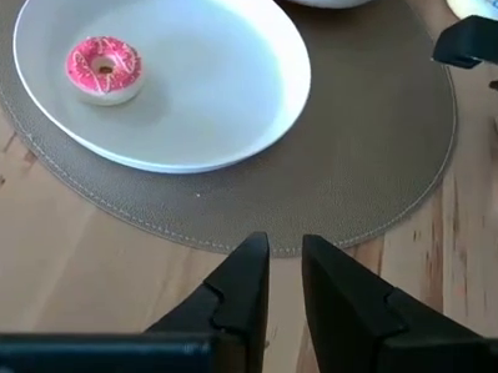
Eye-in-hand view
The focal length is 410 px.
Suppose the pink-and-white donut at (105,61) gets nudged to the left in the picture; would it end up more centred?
no
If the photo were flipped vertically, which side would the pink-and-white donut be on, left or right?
left
